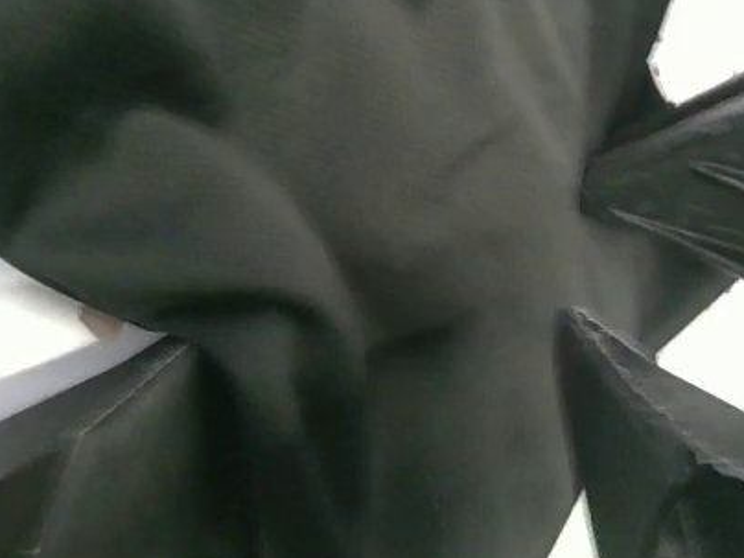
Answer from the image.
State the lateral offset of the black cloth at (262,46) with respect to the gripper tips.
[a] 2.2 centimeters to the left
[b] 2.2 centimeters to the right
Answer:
a
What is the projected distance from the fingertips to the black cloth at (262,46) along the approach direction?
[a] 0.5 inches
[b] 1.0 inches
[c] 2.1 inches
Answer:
b
